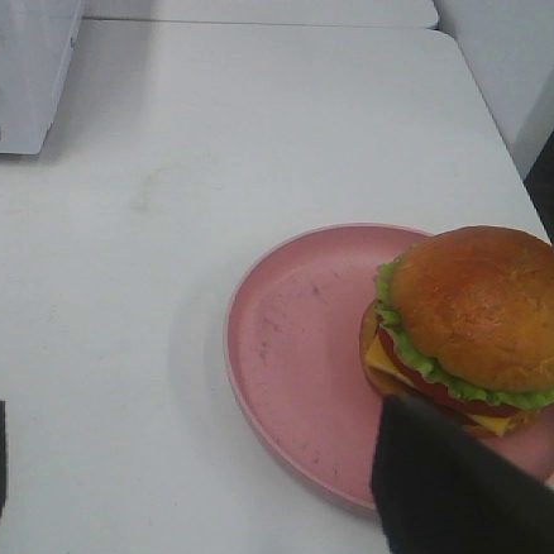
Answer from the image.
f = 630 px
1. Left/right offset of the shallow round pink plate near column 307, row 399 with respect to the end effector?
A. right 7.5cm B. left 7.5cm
A
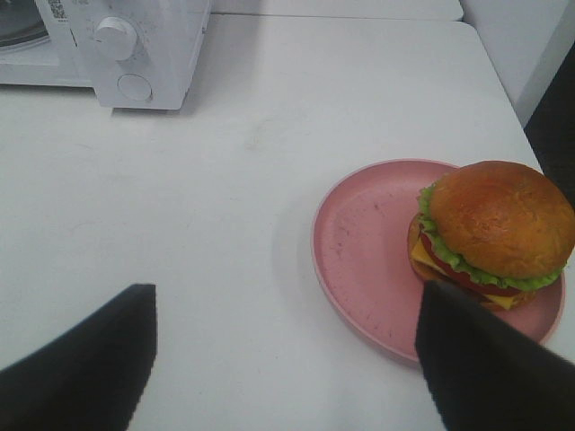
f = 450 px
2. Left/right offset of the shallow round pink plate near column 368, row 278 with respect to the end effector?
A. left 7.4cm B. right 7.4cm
B
